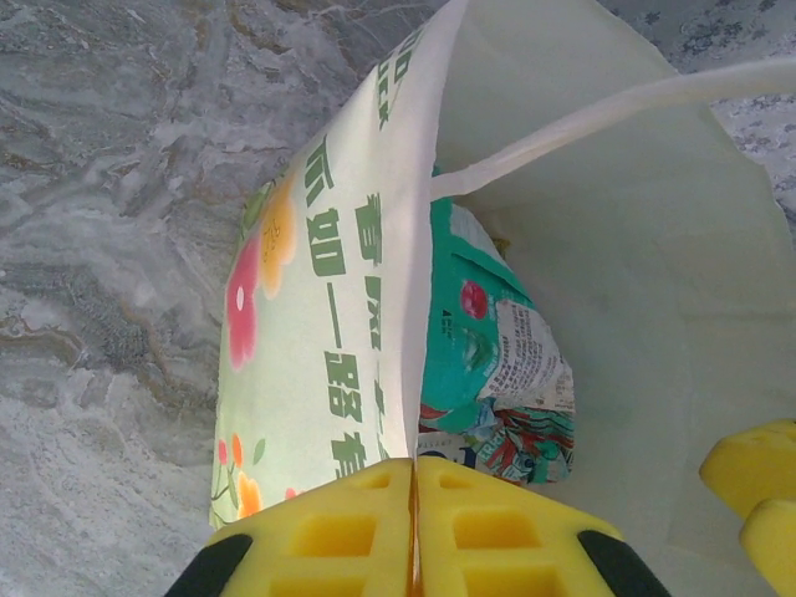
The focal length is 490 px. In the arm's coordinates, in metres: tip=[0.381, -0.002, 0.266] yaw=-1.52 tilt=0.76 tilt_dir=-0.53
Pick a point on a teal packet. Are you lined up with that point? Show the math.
Teal packet: pixel (498, 361)
Where the gripper would land if it went straight down: (333, 452)
Gap right in the image ~ 0.053 m
Gap up in the image ~ 0.025 m
Image right, in the arm's axes = (cos(yaw), sin(yaw)) = (cos(-1.52), sin(-1.52)) = (0.051, -0.999)
Image up, in the arm's axes = (-sin(yaw), cos(yaw)) = (0.999, 0.051)
Move = gap right * image right + gap up * image up = 0.053 * (0.051, -0.999) + 0.025 * (0.999, 0.051) = (0.028, -0.052) m
Goal = tip + move = (0.381, -0.002) + (0.028, -0.052) = (0.409, -0.054) m
Length of the move = sqrt(0.028**2 + (-0.052)**2) = 0.059 m
Lined up (within 0.02 m)? 0.059 >= 0.02, so no
